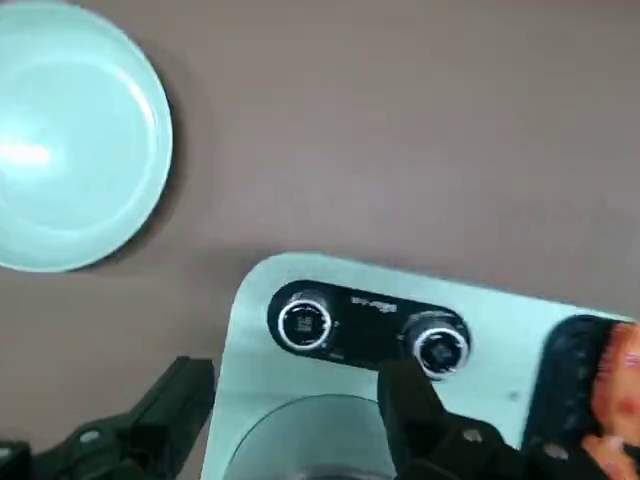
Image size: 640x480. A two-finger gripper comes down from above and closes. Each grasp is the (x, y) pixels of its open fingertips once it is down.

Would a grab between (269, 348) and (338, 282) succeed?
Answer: Yes

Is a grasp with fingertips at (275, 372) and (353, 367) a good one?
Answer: No

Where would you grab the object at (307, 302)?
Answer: [[267, 300], [346, 333]]

